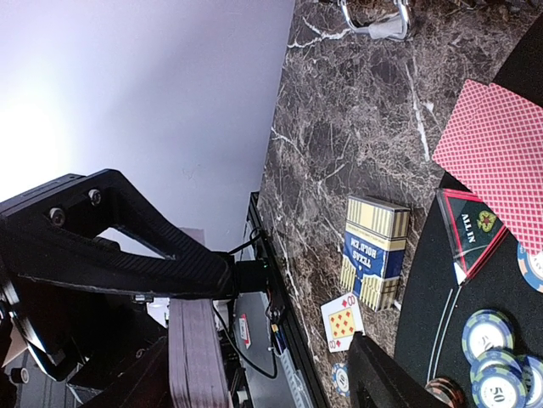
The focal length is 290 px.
For alignment with the card seen at 342,316, the direction of travel is right.
Projected onto the approach axis, the distance from the fingertips to the card seen at 342,316 comes to 163 mm.
